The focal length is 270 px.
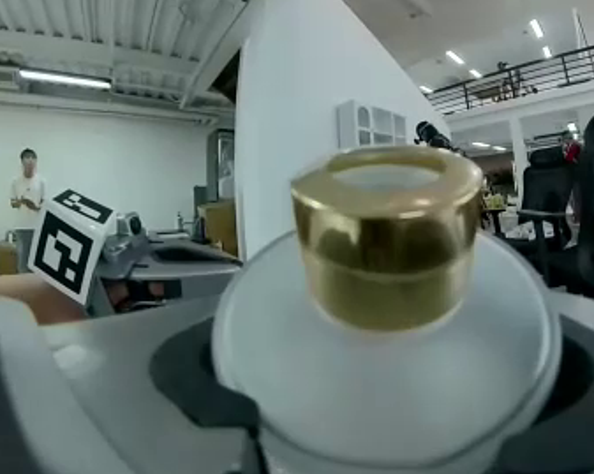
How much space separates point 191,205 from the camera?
4.433 metres

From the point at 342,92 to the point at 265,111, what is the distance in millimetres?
1570

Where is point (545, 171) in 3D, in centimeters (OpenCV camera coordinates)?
(179.5, -36.6, 134.9)

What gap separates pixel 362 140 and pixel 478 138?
184.86 inches

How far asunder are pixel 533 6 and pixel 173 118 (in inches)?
301.27

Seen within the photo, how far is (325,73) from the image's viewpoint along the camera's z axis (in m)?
2.359

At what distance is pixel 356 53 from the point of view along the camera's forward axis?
259.6 centimetres

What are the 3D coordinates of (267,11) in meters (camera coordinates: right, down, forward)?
(-0.269, -1.240, 1.210)

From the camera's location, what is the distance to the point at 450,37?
447.0 cm

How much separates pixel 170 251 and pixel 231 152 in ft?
9.346

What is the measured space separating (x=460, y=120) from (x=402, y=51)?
2.624 meters

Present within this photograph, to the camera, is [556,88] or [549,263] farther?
[556,88]

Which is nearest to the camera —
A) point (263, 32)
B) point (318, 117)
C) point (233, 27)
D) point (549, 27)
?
point (263, 32)

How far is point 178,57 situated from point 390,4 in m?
5.215

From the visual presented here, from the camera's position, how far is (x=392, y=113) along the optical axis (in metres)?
2.746

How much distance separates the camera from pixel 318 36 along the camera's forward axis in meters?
2.234

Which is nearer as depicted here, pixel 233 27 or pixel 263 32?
pixel 263 32

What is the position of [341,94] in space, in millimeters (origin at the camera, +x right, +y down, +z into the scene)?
(404, -1499, 2531)

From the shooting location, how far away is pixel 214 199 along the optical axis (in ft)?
10.211

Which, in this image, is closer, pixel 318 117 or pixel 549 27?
pixel 318 117

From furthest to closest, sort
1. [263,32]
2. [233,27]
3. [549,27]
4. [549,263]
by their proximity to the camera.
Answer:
[549,27] > [233,27] > [263,32] > [549,263]

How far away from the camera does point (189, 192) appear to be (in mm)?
4392

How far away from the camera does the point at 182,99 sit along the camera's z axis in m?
3.440
